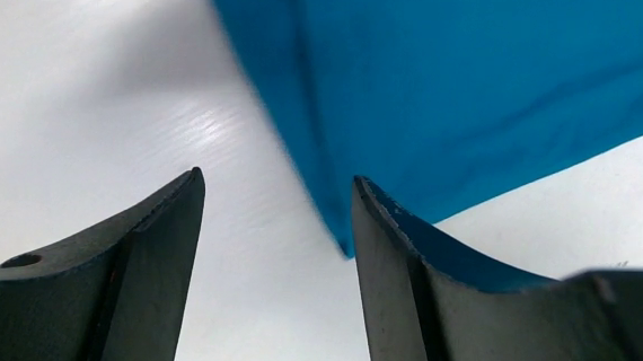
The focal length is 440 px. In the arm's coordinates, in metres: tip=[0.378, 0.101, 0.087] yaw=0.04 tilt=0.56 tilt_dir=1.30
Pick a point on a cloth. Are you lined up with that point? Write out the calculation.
Cloth: pixel (439, 21)
Going straight down, the gripper lands at: (254, 113)
Gap right in the image ≈ 0.094 m
Gap up in the image ≈ 0.044 m
Image right, in the arm's axes = (cos(yaw), sin(yaw)) = (cos(0.04), sin(0.04)) = (0.999, 0.040)
Image up, in the arm's axes = (-sin(yaw), cos(yaw)) = (-0.040, 0.999)
Move = gap right * image right + gap up * image up = 0.094 * (0.999, 0.040) + 0.044 * (-0.040, 0.999) = (0.092, 0.048) m
Target = tip + move = (0.378, 0.101) + (0.092, 0.048) = (0.470, 0.149) m
Distance to move = sqrt(0.092^2 + 0.048^2) = 0.104 m
Lined up (within 0.02 m)? 0.104 >= 0.02, so no
